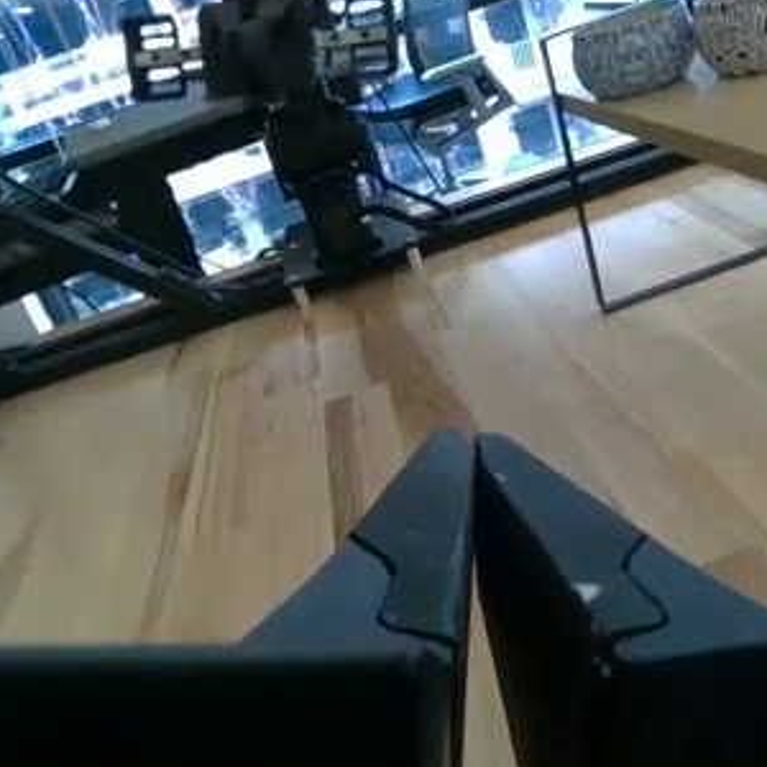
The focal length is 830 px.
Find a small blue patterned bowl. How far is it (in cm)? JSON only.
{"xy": [632, 47], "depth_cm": 42.5}
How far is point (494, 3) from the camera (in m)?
3.66
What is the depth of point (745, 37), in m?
0.39
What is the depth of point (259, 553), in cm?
42.5
